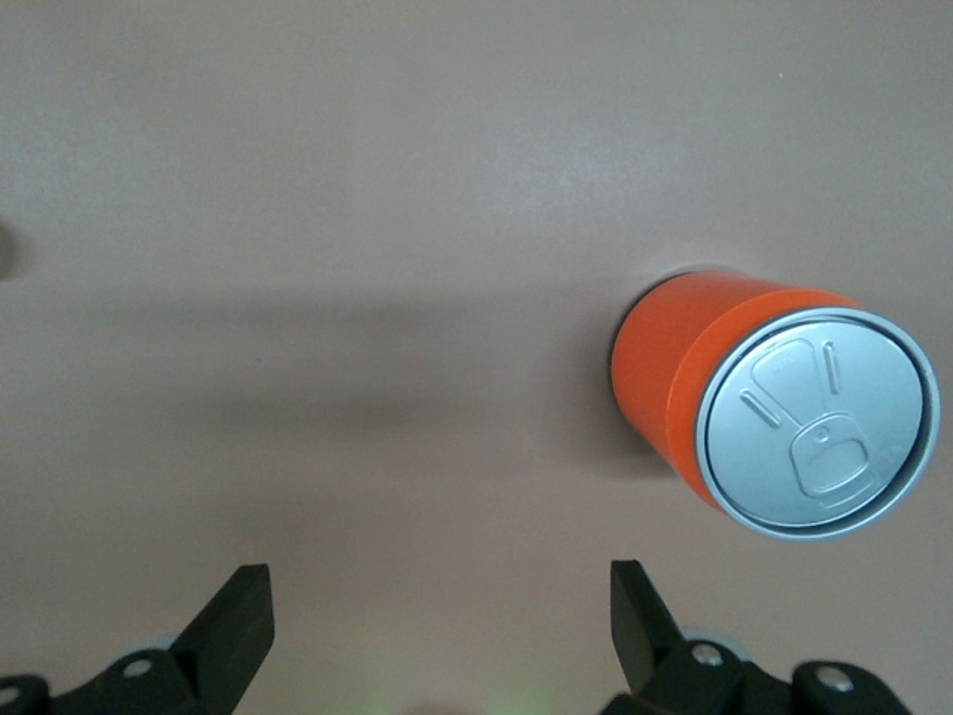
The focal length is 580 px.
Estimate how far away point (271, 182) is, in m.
0.534
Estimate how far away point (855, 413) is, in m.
0.380
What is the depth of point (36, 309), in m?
0.556
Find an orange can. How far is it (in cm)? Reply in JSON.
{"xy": [785, 398], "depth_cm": 37.8}
